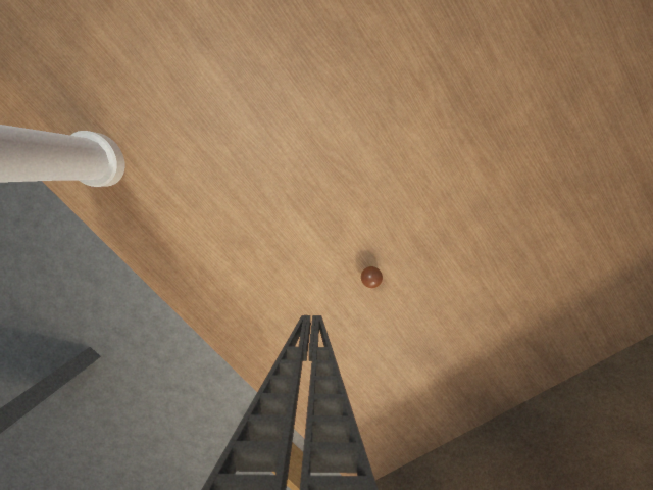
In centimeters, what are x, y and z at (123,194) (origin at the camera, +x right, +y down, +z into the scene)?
(-36.7, -9.1, 45.5)

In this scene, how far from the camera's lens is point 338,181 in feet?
1.444

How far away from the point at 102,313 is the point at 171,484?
1.317 meters

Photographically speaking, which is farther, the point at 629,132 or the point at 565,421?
the point at 565,421

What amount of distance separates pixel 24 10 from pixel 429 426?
1.056m

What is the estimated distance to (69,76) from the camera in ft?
1.343

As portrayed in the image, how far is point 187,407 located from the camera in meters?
1.562

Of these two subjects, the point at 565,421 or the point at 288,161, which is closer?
the point at 288,161

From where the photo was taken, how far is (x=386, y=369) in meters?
0.535

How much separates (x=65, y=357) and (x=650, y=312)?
96.57 inches

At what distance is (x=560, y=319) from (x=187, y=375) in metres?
1.754

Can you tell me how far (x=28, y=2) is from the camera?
0.385 m

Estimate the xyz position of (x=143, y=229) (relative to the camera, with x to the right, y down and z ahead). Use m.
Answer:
(-0.343, -0.030, 0.471)

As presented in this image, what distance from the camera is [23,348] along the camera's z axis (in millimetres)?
1482

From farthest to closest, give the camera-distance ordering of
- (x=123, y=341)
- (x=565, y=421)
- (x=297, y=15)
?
(x=123, y=341), (x=565, y=421), (x=297, y=15)

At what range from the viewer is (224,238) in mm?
471

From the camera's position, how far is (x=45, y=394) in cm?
120.1
